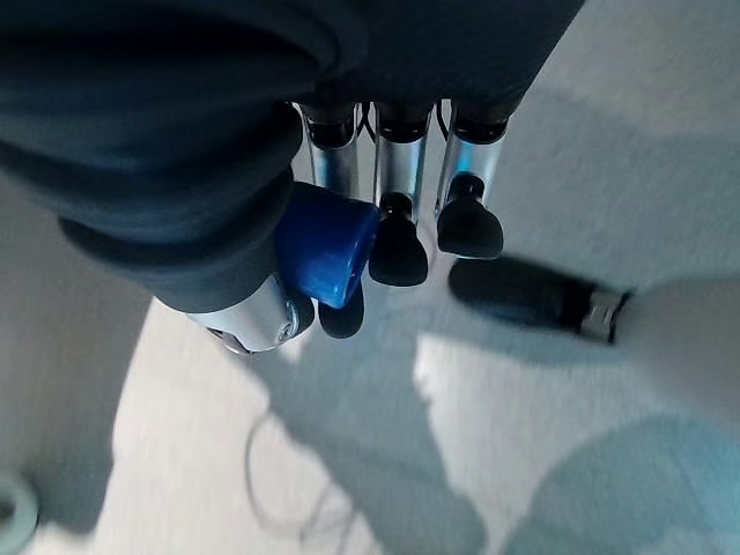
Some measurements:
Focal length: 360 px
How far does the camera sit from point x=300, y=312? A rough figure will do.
about 11 cm
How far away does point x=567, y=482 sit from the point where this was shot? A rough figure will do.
about 50 cm
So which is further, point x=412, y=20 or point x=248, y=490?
point x=248, y=490
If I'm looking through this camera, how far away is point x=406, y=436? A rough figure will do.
about 51 cm
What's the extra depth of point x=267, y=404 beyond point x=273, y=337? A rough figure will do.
about 43 cm
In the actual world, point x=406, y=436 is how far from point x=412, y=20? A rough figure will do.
about 51 cm
